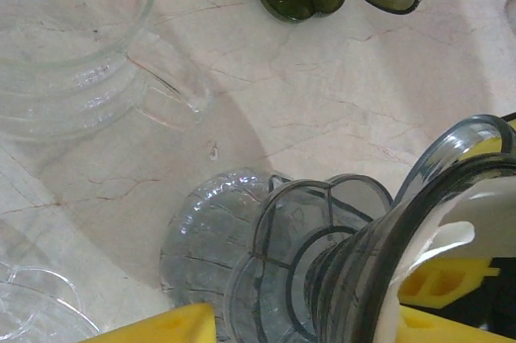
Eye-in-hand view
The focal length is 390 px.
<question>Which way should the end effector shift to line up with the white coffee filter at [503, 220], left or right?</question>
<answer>right</answer>
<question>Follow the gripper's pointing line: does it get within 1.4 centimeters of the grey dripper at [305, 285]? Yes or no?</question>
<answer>no</answer>
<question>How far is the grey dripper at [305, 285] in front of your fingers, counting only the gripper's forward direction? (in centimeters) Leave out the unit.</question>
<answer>4.9</answer>
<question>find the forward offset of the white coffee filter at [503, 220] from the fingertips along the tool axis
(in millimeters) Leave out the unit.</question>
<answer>17</answer>
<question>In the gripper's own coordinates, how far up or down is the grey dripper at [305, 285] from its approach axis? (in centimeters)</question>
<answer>3.2 down</answer>
